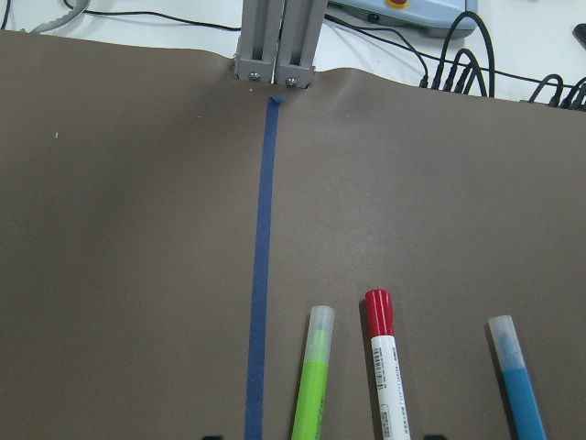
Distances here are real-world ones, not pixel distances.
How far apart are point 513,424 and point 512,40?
2.000 ft

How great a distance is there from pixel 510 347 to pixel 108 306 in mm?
262

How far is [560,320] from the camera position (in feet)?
1.020

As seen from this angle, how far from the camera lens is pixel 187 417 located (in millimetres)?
241

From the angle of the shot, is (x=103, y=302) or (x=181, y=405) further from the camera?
(x=103, y=302)

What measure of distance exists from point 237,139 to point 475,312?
0.224 meters

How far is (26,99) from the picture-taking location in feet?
1.101

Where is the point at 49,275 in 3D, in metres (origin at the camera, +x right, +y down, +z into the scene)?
(-0.154, 0.034, 0.269)

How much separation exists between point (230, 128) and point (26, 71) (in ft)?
0.575

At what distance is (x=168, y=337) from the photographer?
0.261 metres

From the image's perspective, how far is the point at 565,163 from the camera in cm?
39.6

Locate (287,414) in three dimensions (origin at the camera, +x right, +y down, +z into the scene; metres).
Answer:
(-0.003, 0.114, 0.250)

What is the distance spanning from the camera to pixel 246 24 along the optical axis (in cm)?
33.3

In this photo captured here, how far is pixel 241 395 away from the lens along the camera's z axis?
251 mm

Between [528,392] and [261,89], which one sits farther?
[261,89]

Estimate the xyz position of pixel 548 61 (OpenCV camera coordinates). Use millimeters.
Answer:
(393, -247, 652)

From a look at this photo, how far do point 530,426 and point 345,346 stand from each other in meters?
0.120

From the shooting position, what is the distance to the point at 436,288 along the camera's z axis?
30.8cm

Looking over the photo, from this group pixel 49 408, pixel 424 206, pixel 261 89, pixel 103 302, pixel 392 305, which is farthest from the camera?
pixel 261 89

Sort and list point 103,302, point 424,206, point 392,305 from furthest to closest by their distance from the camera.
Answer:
point 424,206 → point 392,305 → point 103,302

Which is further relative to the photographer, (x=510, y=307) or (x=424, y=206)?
(x=424, y=206)

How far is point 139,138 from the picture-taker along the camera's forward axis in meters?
0.334

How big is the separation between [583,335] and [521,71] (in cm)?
46.0
